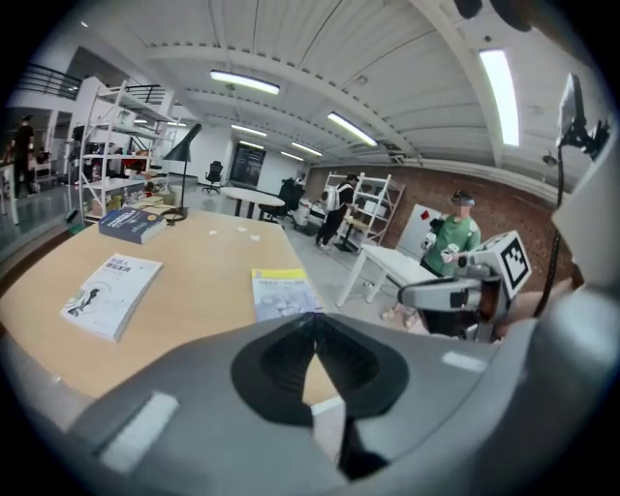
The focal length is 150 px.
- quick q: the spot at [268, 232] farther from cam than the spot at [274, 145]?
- No.
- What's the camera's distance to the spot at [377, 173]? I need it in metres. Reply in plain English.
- The range from the camera to the spot at [377, 173] is 3.90 m.
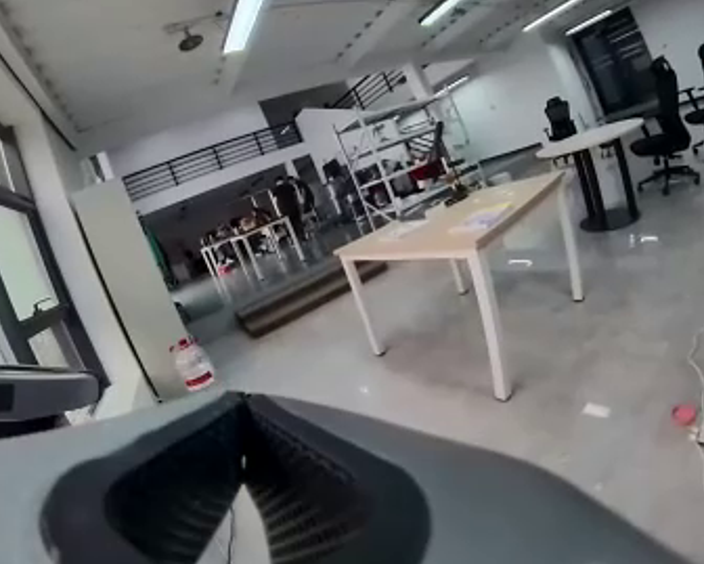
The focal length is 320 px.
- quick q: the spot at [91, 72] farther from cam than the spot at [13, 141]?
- Yes.
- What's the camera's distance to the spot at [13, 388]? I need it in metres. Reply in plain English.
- The range from the camera to the spot at [13, 388] is 0.12 m.
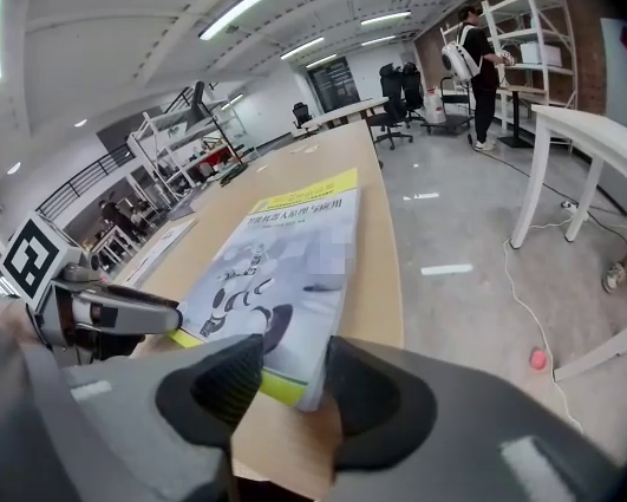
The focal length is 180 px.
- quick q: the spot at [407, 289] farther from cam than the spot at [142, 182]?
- No.
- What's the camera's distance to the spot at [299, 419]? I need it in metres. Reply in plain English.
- The range from the camera to the spot at [299, 419] is 0.09 m.
